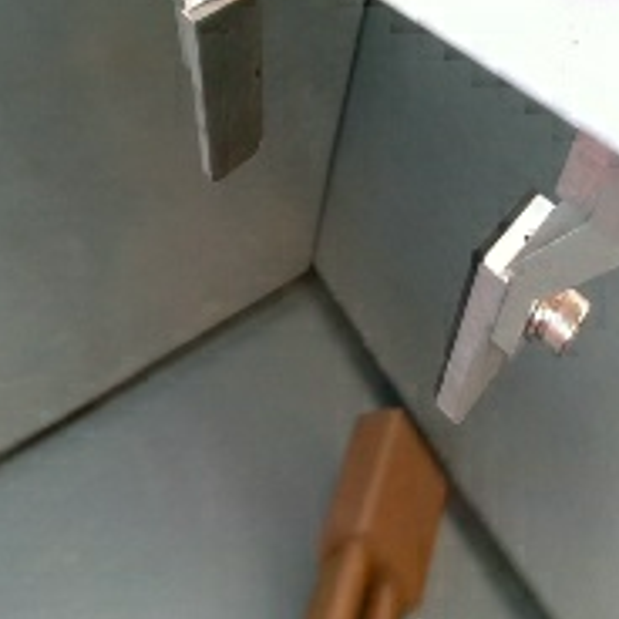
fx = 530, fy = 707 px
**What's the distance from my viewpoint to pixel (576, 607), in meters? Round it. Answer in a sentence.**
The z-distance from the camera to pixel (576, 607) is 0.19 meters.

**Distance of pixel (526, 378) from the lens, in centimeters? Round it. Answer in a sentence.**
The estimated depth of pixel (526, 378) from the camera is 21 centimeters.

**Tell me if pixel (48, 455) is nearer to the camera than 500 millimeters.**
yes

